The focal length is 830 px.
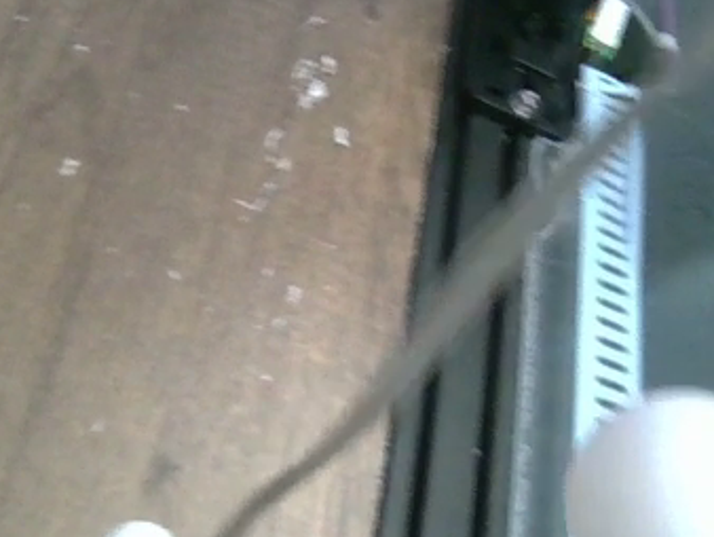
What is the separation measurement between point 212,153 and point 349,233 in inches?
2.80

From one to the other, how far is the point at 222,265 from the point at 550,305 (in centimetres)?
16.7

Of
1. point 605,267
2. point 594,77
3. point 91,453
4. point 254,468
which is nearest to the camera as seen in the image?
point 91,453

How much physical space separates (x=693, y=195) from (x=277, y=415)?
305mm

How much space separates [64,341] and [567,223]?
0.266 m

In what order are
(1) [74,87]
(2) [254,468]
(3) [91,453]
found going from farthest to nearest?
(1) [74,87]
(2) [254,468]
(3) [91,453]

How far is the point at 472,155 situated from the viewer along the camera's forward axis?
433 millimetres

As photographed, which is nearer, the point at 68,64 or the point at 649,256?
the point at 68,64

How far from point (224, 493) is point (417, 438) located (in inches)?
3.52

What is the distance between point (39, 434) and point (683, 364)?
32.0cm

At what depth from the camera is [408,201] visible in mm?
403

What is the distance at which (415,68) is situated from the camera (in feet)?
1.459

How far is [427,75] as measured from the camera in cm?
44.6

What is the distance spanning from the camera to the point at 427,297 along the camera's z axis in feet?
1.256

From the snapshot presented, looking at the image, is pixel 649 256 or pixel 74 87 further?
pixel 649 256

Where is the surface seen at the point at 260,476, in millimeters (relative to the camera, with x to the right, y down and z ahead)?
(-37, 79, 311)

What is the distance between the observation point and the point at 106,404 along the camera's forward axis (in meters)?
0.297

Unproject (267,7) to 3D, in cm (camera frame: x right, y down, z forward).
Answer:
(-4.5, -13.0, 41.6)

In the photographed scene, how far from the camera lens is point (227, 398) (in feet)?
1.045

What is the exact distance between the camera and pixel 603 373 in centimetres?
40.9

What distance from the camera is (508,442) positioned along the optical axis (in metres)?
0.368

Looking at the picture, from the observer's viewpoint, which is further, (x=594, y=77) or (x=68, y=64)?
(x=594, y=77)

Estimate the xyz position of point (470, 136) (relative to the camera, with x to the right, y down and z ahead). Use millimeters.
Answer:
(58, -68, 439)
